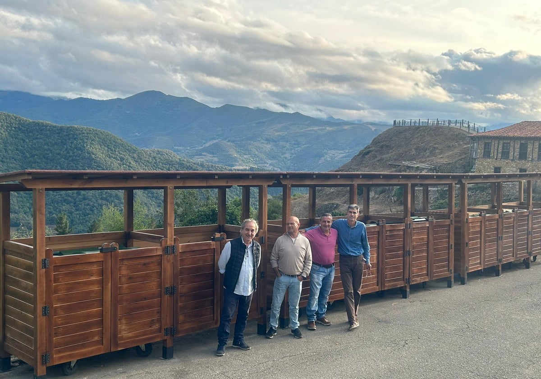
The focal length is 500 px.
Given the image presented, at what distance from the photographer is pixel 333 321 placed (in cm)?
979

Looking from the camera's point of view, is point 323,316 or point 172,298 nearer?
point 172,298

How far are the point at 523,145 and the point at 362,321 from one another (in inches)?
1835

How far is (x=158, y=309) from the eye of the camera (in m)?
7.68

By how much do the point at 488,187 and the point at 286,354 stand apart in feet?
158

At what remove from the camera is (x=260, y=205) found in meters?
9.40

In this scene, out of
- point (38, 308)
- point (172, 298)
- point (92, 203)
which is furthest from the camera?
point (92, 203)

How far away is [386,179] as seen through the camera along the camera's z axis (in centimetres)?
1138

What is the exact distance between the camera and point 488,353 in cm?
799

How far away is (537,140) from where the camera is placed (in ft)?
158

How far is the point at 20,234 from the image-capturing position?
6153 cm

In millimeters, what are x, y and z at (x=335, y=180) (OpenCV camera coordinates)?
(1344, -192, 10312)

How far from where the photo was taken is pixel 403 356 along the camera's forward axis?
780 centimetres

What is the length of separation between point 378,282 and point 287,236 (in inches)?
153

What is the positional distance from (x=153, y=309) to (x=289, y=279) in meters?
2.30

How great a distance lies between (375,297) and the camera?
11914 mm

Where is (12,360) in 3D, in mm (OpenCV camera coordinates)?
(-4208, 2787, 8109)

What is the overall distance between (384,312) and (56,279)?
22.1ft

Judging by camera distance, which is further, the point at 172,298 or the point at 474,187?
the point at 474,187

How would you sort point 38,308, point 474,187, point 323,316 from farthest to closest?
point 474,187 → point 323,316 → point 38,308

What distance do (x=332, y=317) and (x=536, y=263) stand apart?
10348mm

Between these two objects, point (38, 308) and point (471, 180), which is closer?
point (38, 308)

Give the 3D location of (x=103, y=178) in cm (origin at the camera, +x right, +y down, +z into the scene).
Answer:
(-239, -16, 709)
